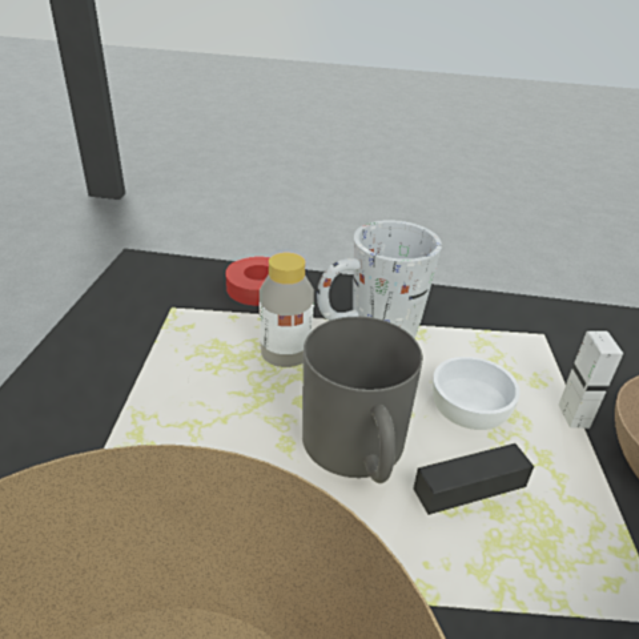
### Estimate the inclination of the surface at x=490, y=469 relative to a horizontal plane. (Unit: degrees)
About 2 deg

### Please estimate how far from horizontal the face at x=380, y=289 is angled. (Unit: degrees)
About 85 deg

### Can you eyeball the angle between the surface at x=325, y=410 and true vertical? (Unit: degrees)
About 1 deg

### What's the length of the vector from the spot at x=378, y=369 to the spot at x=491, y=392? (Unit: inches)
About 4.4 inches

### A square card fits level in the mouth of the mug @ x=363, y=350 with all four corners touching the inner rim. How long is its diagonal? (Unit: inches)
About 3.1 inches

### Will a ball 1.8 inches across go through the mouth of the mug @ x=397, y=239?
Yes

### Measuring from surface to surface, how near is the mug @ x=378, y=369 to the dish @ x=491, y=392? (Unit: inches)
About 1.4 inches

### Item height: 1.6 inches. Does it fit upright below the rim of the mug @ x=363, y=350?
Yes

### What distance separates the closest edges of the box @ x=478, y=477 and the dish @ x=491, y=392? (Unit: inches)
About 1.2 inches

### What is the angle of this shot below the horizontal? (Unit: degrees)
About 35 deg

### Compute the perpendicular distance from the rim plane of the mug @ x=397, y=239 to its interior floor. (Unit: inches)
About 3.8 inches

